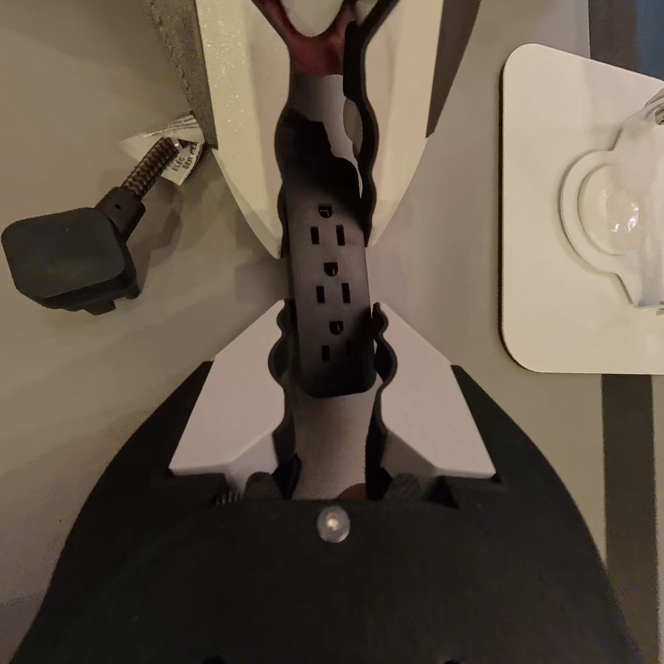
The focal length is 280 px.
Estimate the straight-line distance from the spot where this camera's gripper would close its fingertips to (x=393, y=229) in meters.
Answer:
0.065

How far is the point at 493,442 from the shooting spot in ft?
0.225

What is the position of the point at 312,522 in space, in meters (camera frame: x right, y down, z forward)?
(-0.003, 0.034, 0.050)

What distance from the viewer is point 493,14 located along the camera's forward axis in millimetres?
194

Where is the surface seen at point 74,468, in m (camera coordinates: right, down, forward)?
(-0.125, 0.066, 0.135)

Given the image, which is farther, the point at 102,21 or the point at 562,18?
the point at 562,18

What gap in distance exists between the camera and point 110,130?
14.5cm

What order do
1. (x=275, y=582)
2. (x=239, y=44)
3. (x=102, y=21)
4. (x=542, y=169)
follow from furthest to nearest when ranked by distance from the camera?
1. (x=542, y=169)
2. (x=102, y=21)
3. (x=239, y=44)
4. (x=275, y=582)

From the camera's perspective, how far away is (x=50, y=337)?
0.445ft

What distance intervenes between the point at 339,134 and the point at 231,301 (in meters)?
0.120

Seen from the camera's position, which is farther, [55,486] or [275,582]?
[55,486]

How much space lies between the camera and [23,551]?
0.129m

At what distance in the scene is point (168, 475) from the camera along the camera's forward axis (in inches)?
2.39

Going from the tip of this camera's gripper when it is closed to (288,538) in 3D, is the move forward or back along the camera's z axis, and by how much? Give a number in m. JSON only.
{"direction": "back", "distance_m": 0.105}

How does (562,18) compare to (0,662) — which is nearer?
(0,662)

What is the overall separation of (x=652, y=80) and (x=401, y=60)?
0.896 ft

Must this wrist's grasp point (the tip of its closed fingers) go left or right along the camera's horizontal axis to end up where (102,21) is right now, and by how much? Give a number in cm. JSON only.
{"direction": "left", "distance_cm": 12.1}

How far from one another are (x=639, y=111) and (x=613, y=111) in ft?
0.052

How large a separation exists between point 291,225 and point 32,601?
8.38 inches

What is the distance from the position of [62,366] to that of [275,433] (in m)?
0.135

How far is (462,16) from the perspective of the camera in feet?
0.302

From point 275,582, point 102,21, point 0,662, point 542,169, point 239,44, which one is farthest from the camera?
point 542,169

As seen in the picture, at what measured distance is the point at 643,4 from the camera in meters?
0.222

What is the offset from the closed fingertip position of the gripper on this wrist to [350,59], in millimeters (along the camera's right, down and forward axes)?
(6, -87, -49)

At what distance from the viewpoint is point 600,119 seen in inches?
8.03

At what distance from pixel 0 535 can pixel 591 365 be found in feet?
1.134

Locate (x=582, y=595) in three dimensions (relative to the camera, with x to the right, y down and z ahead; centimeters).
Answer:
(4.0, 4.2, 4.5)
